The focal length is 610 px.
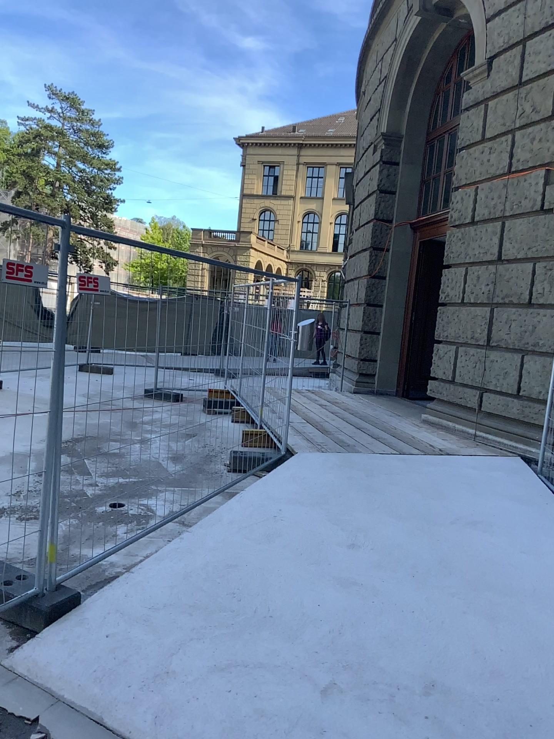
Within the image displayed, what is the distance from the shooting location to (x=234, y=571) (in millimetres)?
3475

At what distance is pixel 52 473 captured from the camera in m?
3.01

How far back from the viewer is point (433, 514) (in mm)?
4559

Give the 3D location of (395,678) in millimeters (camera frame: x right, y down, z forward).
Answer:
(514, 1364, 2641)

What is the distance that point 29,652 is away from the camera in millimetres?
2637

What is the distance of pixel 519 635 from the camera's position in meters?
3.03

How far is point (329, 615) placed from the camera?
3096 millimetres

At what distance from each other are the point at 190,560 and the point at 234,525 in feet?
1.97

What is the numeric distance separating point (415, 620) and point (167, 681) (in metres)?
1.27

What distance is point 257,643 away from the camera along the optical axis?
2824 millimetres

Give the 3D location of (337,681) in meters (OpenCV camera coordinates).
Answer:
(0.26, 1.36, 2.60)

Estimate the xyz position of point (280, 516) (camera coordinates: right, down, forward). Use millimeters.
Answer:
(28, 1099, 4344)

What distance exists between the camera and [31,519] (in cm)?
420

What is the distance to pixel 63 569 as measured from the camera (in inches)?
138
